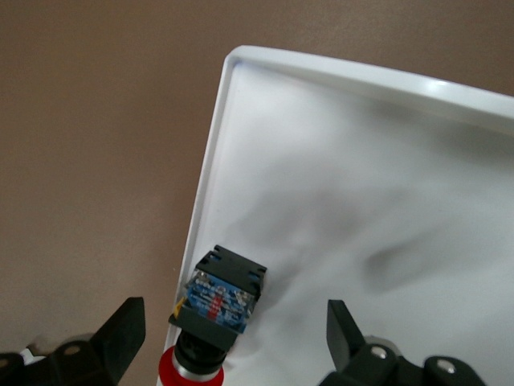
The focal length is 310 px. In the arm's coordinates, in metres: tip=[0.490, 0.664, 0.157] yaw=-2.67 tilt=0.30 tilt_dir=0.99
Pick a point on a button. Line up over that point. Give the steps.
Button: pixel (217, 301)
Spot straight below the gripper: (238, 307)
Offset right in the picture ≈ -0.008 m
Offset up in the picture ≈ 0.008 m
Picture right, in the arm's axes = (cos(yaw), sin(yaw)) = (cos(-2.67), sin(-2.67)) = (-0.891, -0.454)
Picture up, in the arm's axes = (-sin(yaw), cos(yaw)) = (0.454, -0.891)
Move = offset right × picture right + offset up × picture up = -0.008 × (-0.891, -0.454) + 0.008 × (0.454, -0.891) = (0.011, -0.003) m
New position = tip + move = (0.490, 0.664) + (0.011, -0.003) = (0.501, 0.661) m
Distance to move = √(0.011² + (-0.003)²) = 0.011 m
Lined up before the move (within 0.02 m)? 0.011 < 0.02, so yes
